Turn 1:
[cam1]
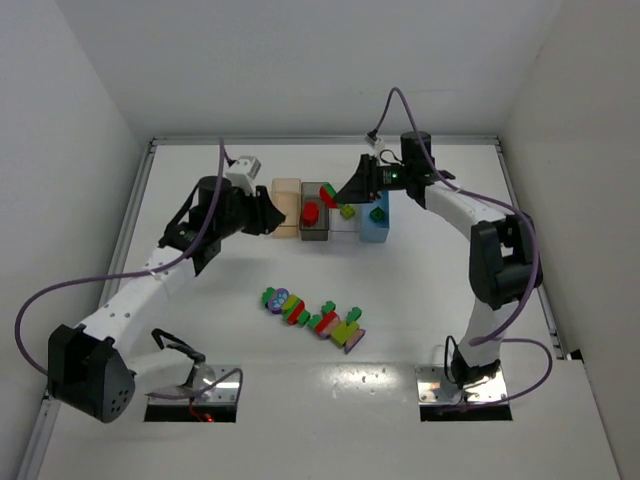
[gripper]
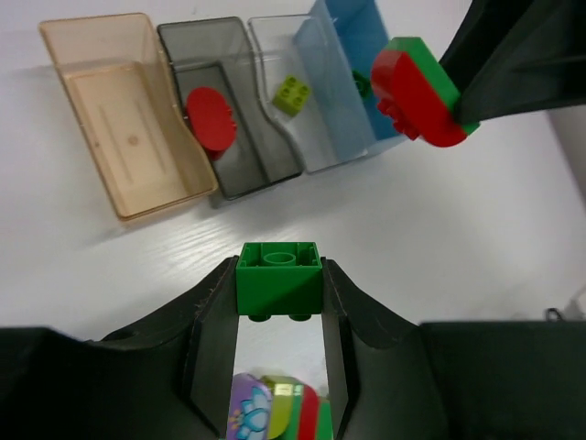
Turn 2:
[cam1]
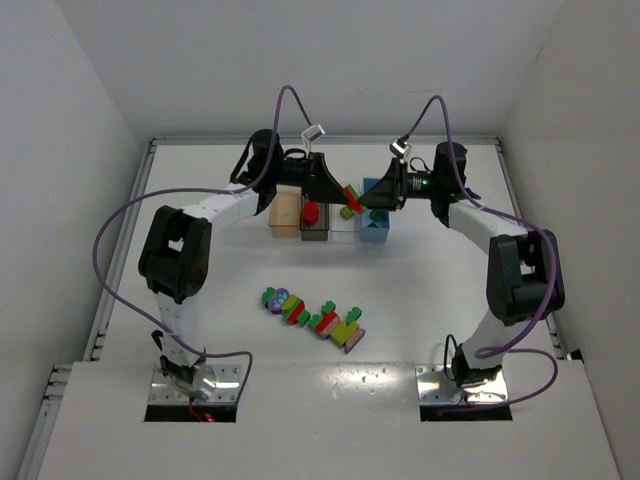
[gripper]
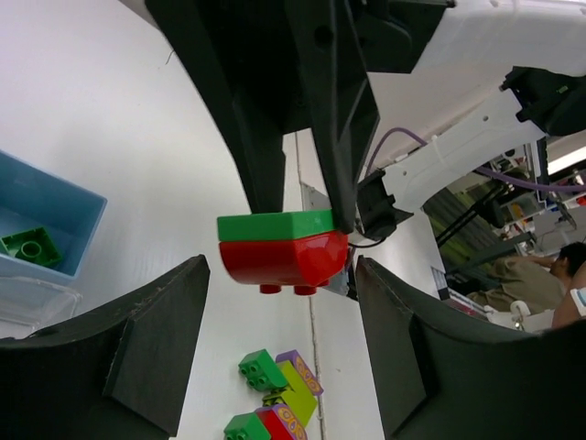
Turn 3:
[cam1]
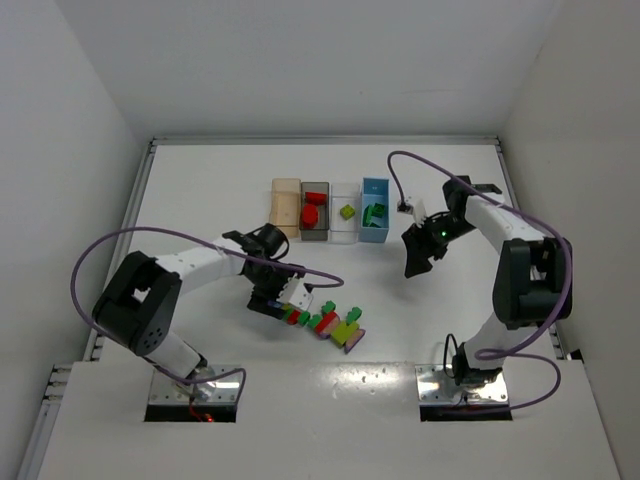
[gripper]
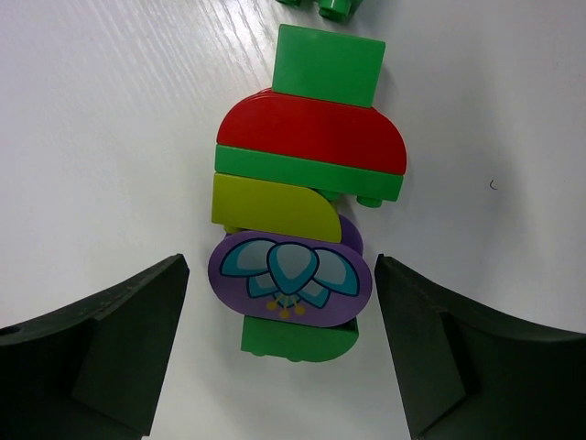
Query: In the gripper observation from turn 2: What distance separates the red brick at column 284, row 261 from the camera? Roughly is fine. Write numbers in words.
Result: twelve centimetres
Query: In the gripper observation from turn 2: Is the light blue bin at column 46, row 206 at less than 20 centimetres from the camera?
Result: no
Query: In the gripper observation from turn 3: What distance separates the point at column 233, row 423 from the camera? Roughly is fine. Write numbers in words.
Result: twenty-two centimetres
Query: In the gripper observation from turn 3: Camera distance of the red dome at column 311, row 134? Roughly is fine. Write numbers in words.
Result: eleven centimetres
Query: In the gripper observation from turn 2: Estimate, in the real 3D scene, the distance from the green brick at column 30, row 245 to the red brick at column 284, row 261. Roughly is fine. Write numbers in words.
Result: twenty-six centimetres
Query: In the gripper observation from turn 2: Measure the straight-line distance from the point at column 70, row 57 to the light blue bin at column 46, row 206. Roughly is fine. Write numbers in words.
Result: twenty-two centimetres
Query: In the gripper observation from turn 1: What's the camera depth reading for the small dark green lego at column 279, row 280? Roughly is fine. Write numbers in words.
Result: thirteen centimetres
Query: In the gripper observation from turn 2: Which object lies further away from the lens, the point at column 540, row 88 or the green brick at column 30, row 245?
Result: the point at column 540, row 88
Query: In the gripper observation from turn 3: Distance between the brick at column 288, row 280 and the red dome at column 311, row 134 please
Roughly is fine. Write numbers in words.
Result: six centimetres
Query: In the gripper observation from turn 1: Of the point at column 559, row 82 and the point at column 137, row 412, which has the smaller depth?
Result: the point at column 137, row 412
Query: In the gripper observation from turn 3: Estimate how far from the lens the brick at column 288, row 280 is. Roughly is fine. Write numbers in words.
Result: fourteen centimetres
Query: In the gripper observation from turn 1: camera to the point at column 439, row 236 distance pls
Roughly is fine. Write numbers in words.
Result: forty-seven centimetres
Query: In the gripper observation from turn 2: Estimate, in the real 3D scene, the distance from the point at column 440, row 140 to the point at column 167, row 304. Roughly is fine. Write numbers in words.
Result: forty-four centimetres
